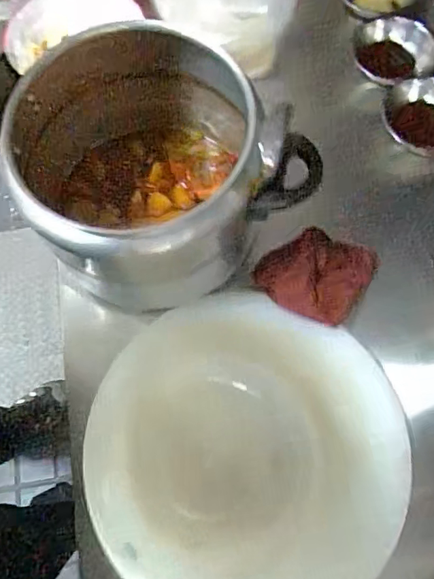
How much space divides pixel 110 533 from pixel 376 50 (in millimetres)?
751

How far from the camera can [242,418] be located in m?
0.581

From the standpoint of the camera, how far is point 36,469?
1304mm

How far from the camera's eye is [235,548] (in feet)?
1.780

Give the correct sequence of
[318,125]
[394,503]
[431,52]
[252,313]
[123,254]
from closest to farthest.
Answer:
[123,254], [394,503], [252,313], [431,52], [318,125]

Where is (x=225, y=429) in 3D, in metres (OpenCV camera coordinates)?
(0.009, 0.159, 0.578)

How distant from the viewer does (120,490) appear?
0.550 m

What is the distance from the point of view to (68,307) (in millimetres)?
1467

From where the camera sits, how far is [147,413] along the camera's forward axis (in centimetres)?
57.2

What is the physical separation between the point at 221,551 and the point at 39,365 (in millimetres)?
1018

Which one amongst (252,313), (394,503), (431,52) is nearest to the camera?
(394,503)

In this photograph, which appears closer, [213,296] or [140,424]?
[140,424]

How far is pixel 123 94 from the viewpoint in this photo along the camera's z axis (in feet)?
2.086

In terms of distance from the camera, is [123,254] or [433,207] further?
[433,207]

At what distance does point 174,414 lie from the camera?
57.7cm

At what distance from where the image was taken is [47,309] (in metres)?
1.459

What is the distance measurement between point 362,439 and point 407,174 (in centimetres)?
40.9

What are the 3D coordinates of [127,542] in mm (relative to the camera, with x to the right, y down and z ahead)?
(-93, 264, 533)

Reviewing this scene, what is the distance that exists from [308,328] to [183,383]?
0.161 m

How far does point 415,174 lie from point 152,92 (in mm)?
404

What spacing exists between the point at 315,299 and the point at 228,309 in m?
0.110

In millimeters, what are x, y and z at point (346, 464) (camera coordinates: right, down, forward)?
(141, 190, 559)

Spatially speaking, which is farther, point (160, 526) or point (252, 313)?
point (252, 313)
